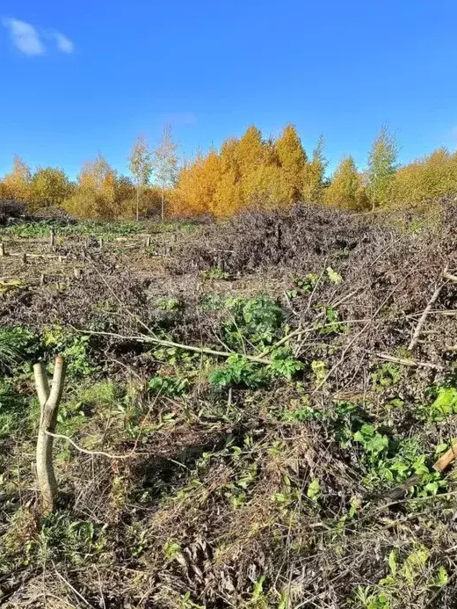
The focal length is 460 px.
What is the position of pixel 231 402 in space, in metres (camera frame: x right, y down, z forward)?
(0.03, 0.86, 4.02)

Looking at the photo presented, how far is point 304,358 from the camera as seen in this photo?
15.1ft

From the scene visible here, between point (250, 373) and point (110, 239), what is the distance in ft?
34.8

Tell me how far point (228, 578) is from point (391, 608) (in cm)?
79

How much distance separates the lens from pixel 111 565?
8.27 feet

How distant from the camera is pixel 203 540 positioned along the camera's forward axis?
8.55 feet

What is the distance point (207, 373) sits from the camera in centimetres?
447

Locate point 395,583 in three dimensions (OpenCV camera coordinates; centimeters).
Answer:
(82, 137, 227)

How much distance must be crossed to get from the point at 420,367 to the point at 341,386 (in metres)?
0.66

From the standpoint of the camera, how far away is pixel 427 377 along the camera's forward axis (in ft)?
12.0

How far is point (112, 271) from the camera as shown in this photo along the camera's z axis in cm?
582

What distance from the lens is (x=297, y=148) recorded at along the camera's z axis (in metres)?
31.6

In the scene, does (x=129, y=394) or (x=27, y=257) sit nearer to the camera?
(x=129, y=394)

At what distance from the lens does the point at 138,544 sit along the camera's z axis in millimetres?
2657

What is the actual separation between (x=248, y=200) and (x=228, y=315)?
14043 millimetres

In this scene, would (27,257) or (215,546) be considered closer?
(215,546)

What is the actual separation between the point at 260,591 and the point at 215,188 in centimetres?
2997

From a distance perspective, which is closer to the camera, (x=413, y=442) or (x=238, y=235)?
(x=413, y=442)

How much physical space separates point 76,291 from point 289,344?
303cm

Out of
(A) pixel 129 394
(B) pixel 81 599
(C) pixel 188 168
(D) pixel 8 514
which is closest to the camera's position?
(B) pixel 81 599

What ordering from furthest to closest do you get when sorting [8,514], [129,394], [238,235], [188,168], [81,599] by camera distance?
[188,168], [238,235], [129,394], [8,514], [81,599]

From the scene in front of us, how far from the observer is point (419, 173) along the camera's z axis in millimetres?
20918

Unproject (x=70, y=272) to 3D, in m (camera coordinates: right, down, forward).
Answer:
(-2.99, -0.60, 8.59)
